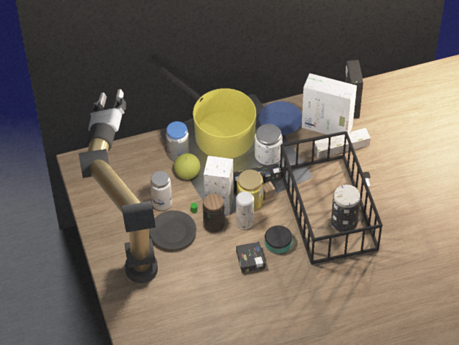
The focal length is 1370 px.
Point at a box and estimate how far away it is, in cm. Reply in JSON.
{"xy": [219, 180], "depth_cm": 411.4}
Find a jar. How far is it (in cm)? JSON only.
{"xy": [346, 208], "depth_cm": 410.7}
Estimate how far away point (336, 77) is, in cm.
504.0
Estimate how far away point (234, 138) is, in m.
4.304
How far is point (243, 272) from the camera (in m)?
4.123
